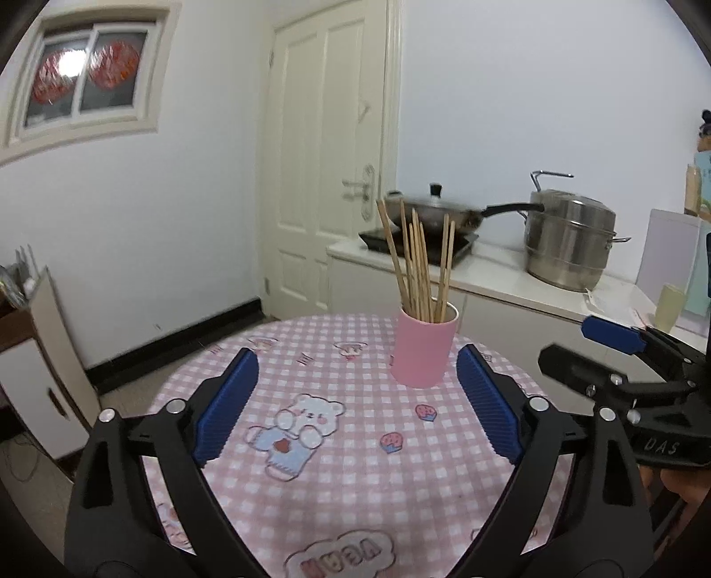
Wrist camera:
Prompt: What is the distance between the camera and the table at [355, 480] (m)? Number only.
Response: 0.22

Prompt: What is the distance between the camera and the point at [320, 100] (m)? Number only.
Response: 1.19

Prompt: What is the distance between the camera and the point at [309, 218] (m)? Number only.
Response: 1.43

